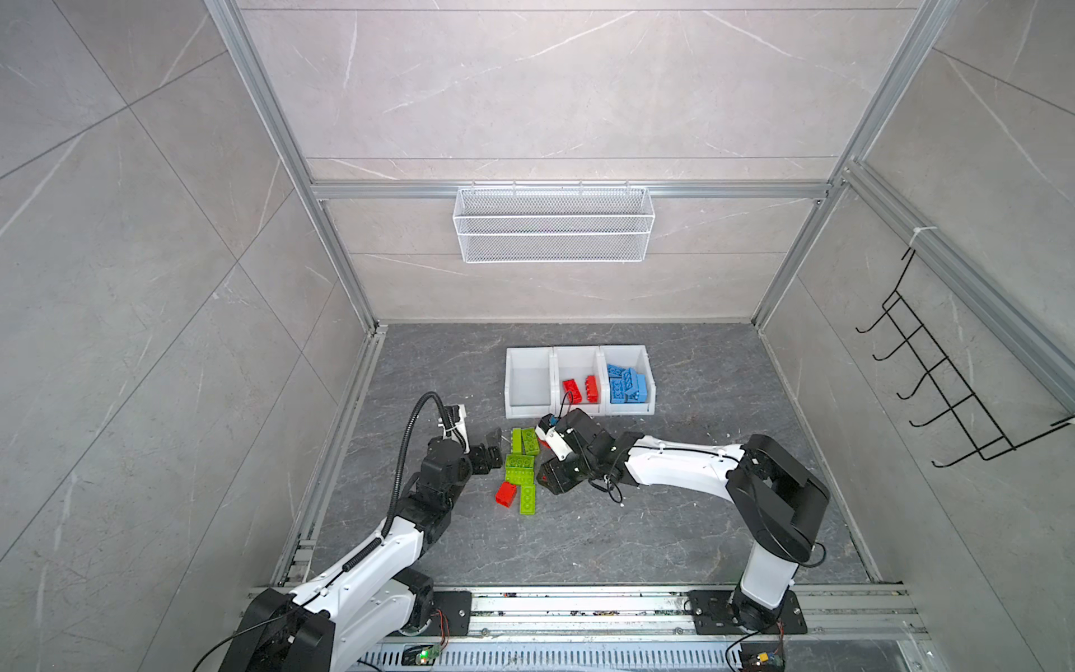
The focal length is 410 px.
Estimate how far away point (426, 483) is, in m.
0.646
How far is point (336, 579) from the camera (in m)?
0.470
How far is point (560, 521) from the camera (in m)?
0.863
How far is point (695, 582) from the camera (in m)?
0.790
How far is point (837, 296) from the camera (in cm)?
96.1
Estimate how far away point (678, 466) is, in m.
0.565
